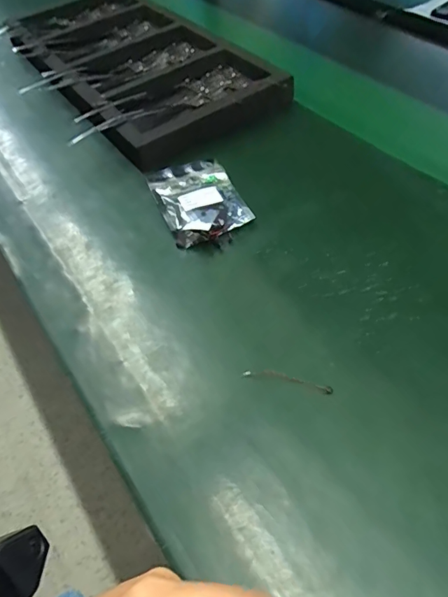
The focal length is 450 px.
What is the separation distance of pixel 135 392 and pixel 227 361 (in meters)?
0.072

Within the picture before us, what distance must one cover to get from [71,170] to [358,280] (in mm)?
352

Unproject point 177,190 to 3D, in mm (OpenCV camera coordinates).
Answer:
(-50, -116, 484)

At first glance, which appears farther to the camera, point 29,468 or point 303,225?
point 29,468

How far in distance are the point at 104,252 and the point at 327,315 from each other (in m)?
0.217

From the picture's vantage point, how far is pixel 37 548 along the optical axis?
24.8cm

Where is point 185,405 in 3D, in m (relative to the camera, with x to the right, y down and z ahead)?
(-0.027, 0.076, 0.323)

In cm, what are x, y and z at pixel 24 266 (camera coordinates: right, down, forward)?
(-18.6, -3.0, 42.6)

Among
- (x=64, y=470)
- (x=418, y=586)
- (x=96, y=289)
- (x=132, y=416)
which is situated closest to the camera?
(x=418, y=586)

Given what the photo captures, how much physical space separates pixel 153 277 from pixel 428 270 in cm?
24.1

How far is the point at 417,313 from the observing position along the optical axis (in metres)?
0.358

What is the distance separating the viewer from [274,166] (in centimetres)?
52.2

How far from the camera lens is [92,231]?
455 millimetres

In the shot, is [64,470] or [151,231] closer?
[151,231]

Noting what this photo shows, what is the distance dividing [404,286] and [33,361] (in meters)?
1.128

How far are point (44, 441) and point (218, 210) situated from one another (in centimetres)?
88.8

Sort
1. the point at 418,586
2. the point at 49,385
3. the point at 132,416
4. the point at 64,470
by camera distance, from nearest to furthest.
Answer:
the point at 418,586 < the point at 132,416 < the point at 64,470 < the point at 49,385

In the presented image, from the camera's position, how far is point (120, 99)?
1.915ft

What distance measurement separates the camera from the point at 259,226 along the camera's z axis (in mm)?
443

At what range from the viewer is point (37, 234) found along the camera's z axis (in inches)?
17.88

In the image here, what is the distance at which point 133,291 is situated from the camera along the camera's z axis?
0.396 meters

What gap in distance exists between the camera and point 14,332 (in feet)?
4.315

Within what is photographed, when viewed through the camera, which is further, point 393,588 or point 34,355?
point 34,355
